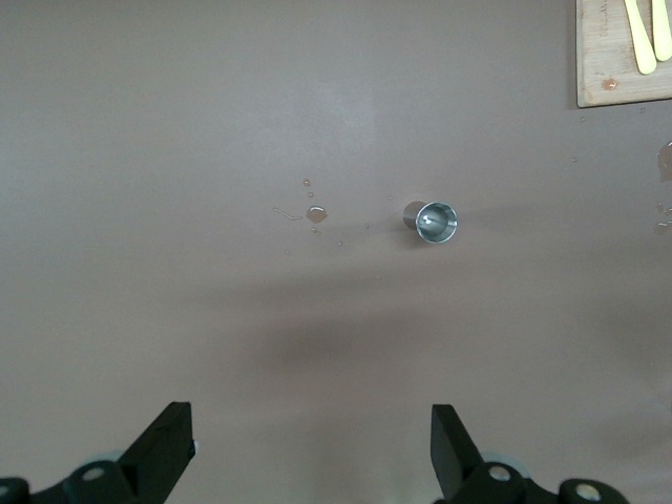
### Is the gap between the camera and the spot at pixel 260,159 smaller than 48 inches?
yes

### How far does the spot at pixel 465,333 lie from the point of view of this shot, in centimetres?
Roughly 61.4 centimetres.

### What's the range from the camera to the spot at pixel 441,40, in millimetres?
536 millimetres or so.

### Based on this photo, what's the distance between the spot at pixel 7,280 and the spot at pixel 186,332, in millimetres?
Best guess: 266 millimetres.

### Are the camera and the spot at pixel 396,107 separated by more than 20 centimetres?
yes

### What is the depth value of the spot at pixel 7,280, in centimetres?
The spot at pixel 7,280 sits about 58.7 centimetres away.

